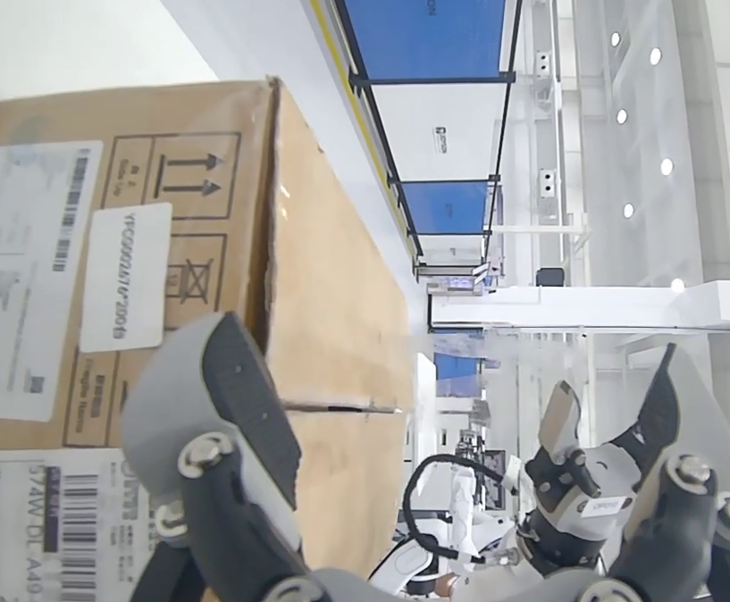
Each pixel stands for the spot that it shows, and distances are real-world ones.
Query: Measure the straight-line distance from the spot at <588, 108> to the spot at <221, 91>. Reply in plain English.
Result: Taking depth into account, the spot at <588, 108> and the spot at <221, 91> are 7.04 m apart.
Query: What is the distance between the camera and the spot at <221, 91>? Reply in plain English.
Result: The camera is separated from the spot at <221, 91> by 0.17 m.
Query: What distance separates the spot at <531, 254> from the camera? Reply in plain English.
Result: In this image, the depth of the spot at <531, 254> is roughly 6.07 m.
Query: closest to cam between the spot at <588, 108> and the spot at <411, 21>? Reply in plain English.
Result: In the depth comparison of the spot at <588, 108> and the spot at <411, 21>, the closer one is the spot at <411, 21>.
